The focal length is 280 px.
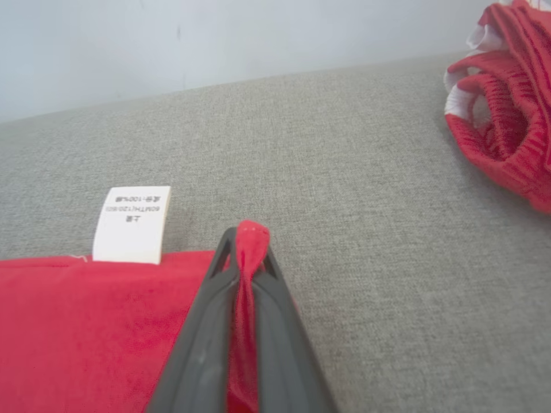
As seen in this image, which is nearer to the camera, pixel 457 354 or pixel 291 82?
pixel 457 354

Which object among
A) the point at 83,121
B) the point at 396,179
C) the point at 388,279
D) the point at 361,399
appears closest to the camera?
the point at 361,399

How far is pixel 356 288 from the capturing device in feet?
0.338

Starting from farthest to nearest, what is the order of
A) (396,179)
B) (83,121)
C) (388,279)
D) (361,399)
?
1. (83,121)
2. (396,179)
3. (388,279)
4. (361,399)

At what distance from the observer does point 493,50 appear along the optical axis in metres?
0.148

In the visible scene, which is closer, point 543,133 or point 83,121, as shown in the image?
point 543,133

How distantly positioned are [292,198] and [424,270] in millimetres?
58

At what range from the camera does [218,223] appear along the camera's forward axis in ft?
0.393

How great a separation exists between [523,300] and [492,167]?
5.0cm

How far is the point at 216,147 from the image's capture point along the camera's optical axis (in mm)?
153

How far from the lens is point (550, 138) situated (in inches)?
3.97

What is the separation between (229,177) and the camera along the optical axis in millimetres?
138

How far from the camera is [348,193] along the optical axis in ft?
0.429

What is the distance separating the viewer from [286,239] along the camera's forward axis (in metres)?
0.115

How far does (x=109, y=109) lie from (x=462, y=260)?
8.56 inches

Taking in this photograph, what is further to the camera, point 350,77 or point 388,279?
point 350,77

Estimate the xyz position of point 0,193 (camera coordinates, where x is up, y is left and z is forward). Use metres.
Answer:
(0.007, 0.141, 0.131)

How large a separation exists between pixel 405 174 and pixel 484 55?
0.081 meters

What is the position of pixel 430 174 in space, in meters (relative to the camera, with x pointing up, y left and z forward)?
(0.015, -0.073, 0.138)

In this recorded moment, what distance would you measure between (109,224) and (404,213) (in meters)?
0.117

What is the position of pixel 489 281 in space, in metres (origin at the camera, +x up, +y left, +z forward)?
(-0.027, -0.077, 0.105)

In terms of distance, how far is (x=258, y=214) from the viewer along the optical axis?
0.123 m

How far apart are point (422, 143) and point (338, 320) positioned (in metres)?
0.106
